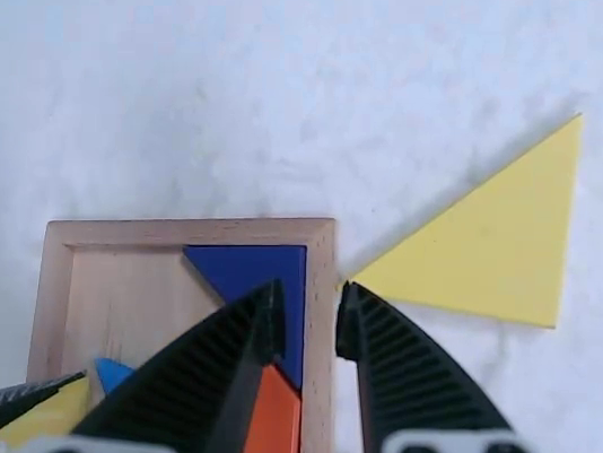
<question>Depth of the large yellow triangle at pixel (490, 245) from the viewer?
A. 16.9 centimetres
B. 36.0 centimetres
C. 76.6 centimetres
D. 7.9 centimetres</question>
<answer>A</answer>
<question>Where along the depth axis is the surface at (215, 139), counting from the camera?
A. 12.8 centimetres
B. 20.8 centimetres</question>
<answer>B</answer>
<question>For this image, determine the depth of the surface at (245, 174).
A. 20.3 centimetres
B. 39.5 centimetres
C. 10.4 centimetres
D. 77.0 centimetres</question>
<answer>A</answer>
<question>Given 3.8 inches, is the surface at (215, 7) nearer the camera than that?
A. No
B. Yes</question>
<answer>A</answer>
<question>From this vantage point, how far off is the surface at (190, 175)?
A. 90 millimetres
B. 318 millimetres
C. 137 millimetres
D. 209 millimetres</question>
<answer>D</answer>
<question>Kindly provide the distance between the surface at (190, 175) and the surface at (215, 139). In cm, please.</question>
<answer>1.8 centimetres.</answer>
